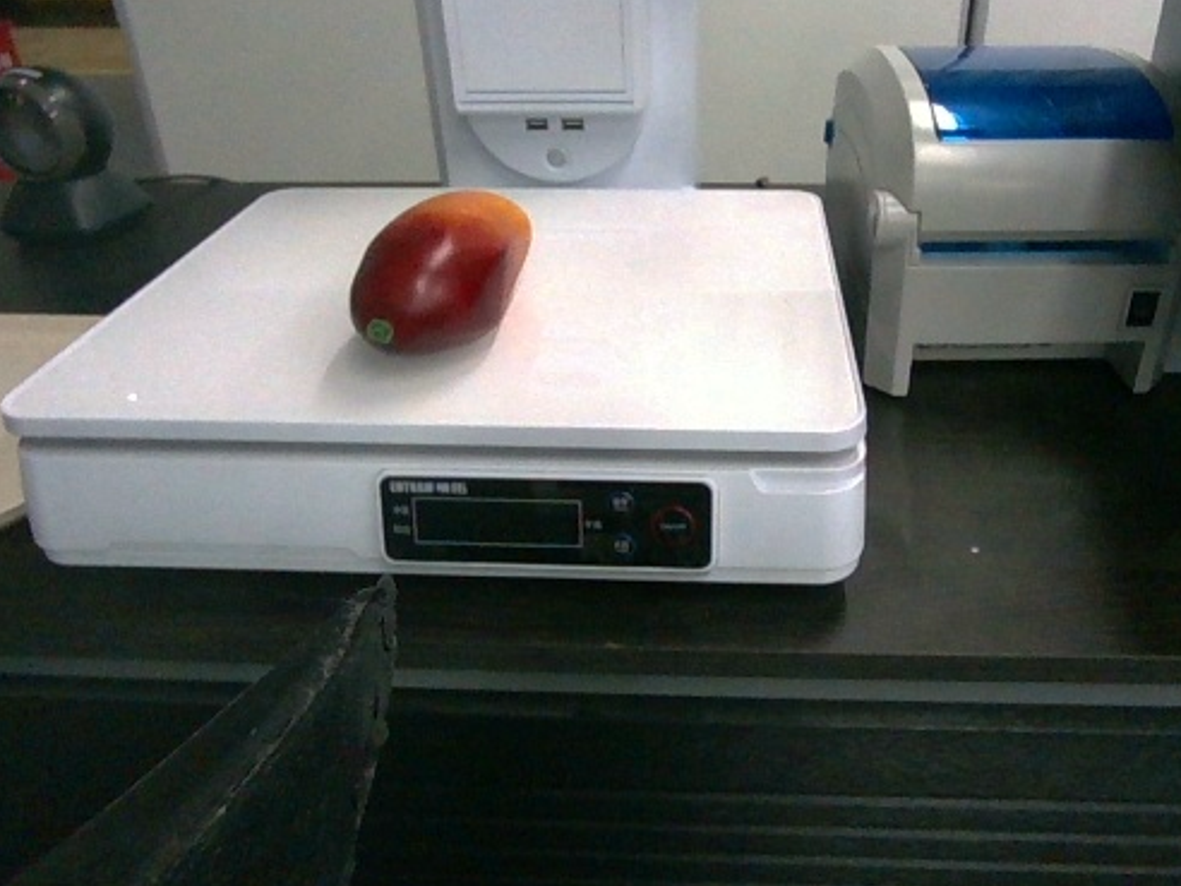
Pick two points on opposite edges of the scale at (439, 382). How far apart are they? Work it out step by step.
True size ≈ 34.7 cm
Endpoints: (32, 378), (860, 387)
Size in pixels = √((860 - 32)² + (387 - 378)²) = 828 px
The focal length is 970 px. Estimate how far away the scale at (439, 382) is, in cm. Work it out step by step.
Depth = focal length × true size / size in pixels = 970 × 34.7 / 828 = 40.7 cm
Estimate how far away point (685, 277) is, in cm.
49.5
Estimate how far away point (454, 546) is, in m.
0.385
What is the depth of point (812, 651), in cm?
38.9
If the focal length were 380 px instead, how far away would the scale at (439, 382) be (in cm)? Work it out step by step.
Depth = focal length × true size / size in pixels = 380 × 34.7 / 828 = 15.9 cm
